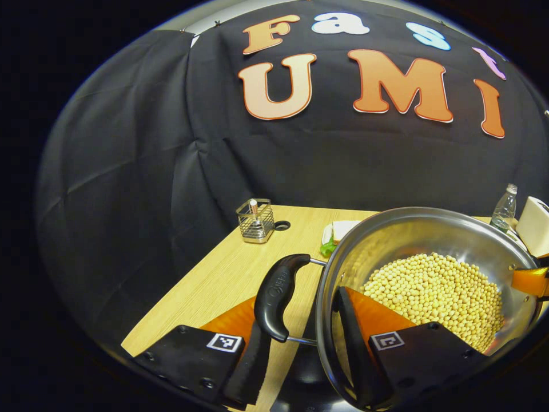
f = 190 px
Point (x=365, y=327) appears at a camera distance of 69 mm.
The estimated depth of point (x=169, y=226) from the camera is 556 mm.
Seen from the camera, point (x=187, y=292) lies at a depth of 296 mm.
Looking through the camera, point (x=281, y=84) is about 452 mm away.
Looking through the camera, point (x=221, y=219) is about 750 mm away.
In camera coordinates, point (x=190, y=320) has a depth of 230 mm.
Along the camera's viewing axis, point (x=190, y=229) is 626 mm out.
